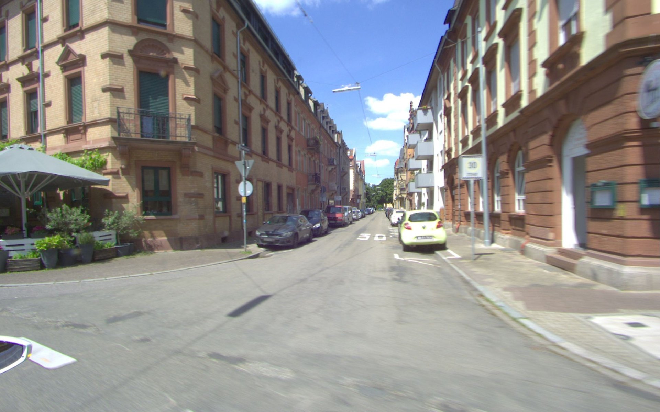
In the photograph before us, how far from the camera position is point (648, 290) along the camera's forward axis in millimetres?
5772

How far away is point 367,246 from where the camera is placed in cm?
1424

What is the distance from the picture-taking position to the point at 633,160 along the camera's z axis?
19.5ft

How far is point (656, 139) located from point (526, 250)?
4714 mm

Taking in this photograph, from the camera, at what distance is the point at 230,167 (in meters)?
16.4

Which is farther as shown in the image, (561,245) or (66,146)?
(66,146)

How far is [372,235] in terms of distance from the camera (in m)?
20.0

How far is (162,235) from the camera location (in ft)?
42.4

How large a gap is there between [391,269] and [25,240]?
10.5 m

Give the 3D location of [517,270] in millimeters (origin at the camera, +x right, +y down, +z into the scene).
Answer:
(4569, 1369, 8264)

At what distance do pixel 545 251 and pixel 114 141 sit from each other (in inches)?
559

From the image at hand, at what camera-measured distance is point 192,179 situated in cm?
1341

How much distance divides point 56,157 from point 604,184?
17301 mm

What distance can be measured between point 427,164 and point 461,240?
19359 mm

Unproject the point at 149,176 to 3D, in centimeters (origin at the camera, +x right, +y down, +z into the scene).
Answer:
(-718, -136, 1337)

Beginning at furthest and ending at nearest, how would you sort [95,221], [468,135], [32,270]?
[468,135] > [95,221] > [32,270]

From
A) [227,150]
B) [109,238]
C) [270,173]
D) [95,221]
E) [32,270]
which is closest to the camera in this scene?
[32,270]

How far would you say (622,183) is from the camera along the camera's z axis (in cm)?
613

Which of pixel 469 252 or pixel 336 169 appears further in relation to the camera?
pixel 336 169

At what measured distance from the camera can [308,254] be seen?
12.2 m

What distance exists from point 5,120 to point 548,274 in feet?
74.7

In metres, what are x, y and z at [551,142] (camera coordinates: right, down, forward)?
(5.73, -1.74, 8.75)

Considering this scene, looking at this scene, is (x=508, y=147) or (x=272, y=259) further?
(x=508, y=147)
